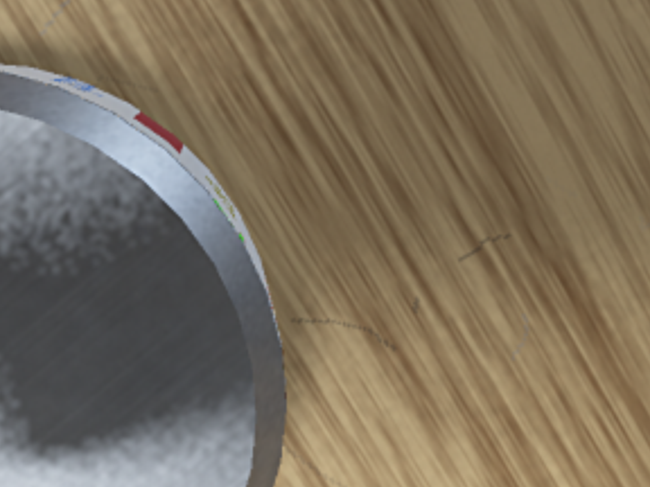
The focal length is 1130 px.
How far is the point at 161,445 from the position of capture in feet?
0.452

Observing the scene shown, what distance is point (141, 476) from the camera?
0.138 meters

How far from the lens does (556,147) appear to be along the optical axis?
17.2 centimetres

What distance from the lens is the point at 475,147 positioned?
17.1cm

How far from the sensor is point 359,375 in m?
0.175

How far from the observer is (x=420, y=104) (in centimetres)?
16.9
